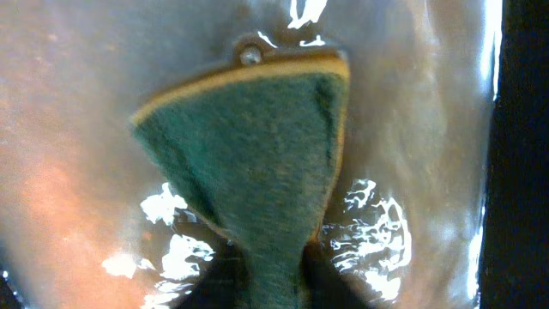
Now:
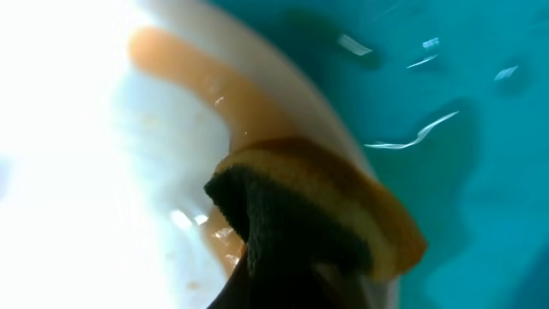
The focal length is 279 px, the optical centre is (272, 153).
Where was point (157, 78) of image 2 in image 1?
out of view
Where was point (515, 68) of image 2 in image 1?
out of view
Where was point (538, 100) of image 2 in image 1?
out of view
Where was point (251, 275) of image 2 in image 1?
on the gripper
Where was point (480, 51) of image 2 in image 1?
out of view
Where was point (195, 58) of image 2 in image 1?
out of view
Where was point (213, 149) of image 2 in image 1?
out of view
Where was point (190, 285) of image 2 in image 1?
out of view
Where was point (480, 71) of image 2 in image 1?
out of view
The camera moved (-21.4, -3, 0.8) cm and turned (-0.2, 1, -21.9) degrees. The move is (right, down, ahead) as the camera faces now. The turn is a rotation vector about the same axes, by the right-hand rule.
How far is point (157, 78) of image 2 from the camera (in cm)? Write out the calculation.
Same point in image 1: out of view, so can't triangulate
Depth ≈ 8.3 cm
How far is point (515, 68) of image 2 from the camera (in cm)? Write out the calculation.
Same point in image 1: out of view, so can't triangulate
Depth ≈ 7.7 cm
